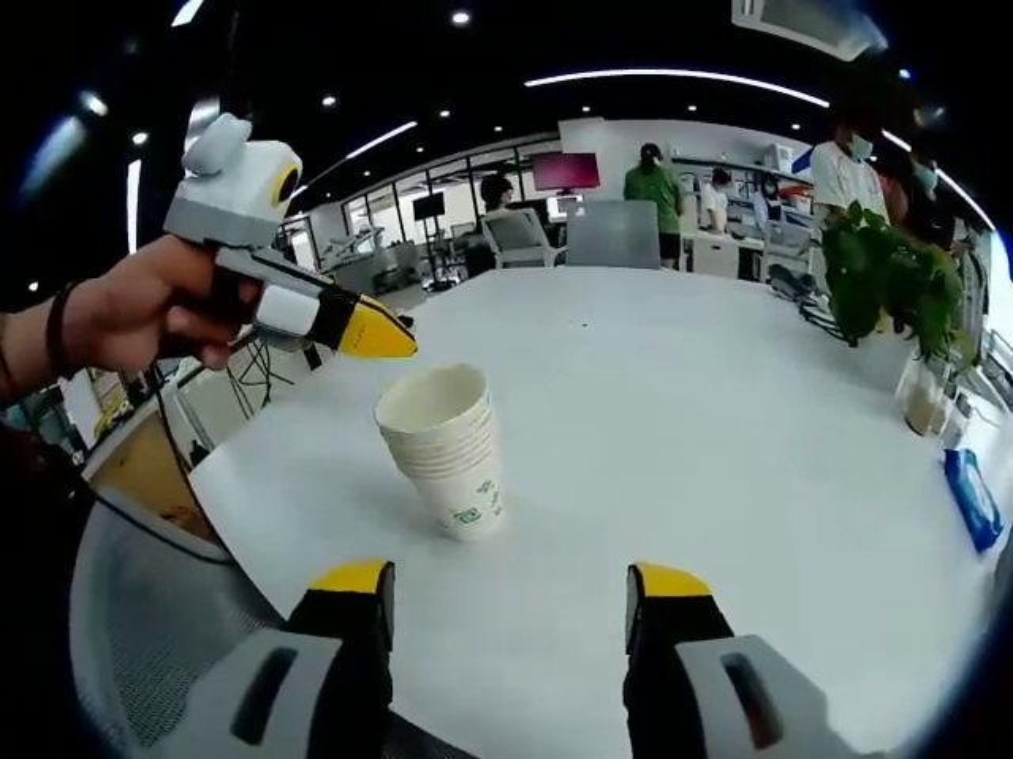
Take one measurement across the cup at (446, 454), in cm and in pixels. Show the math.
Real span ≈ 6.5 cm
Edge pixels: (398, 465), (497, 444)
Span in pixels = √((497 − 398)² + (465 − 444)²) = 101 px
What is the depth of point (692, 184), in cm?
341.3
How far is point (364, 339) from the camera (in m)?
0.16
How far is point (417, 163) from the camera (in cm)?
477.1
